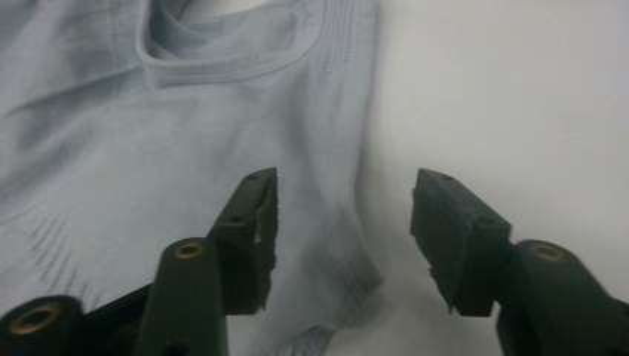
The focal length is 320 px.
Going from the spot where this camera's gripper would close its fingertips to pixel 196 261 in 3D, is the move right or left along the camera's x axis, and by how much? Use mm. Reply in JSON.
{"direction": "left", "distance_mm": 31}

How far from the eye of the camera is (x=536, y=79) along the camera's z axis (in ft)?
0.567

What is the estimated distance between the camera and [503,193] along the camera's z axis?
0.481ft

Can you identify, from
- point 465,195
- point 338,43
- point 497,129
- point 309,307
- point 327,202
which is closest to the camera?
point 465,195

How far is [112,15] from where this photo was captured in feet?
0.677

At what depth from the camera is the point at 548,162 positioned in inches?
5.93

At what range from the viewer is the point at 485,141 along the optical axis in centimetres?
15.9

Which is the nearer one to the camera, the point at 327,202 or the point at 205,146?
the point at 327,202

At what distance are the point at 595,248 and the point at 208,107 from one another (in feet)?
0.641

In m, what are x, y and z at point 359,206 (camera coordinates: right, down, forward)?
(0.021, 0.014, 0.152)

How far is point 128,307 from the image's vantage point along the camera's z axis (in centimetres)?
6.0

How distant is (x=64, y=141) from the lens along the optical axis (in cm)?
19.7

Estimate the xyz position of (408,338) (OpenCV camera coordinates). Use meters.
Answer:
(0.037, 0.063, 0.125)

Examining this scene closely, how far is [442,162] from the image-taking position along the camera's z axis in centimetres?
15.7

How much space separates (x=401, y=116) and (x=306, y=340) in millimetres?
120

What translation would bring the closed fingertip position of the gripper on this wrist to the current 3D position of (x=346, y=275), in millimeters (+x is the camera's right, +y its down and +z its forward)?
(3, 29, 3)

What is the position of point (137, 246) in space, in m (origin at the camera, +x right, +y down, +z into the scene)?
(-0.084, 0.033, 0.153)

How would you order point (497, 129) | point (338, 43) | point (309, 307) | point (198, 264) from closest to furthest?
point (198, 264)
point (309, 307)
point (497, 129)
point (338, 43)

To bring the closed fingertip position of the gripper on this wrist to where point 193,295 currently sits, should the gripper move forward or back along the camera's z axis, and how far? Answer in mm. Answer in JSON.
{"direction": "back", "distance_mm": 60}

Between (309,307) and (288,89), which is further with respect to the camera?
(288,89)

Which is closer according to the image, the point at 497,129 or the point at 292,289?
the point at 292,289

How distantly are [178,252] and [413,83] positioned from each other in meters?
0.159

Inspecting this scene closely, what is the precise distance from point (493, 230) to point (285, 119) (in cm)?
12.2

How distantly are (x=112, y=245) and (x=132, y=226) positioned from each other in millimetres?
13

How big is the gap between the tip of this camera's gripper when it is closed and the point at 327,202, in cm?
2.5

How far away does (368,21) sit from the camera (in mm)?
187

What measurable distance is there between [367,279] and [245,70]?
0.135 meters
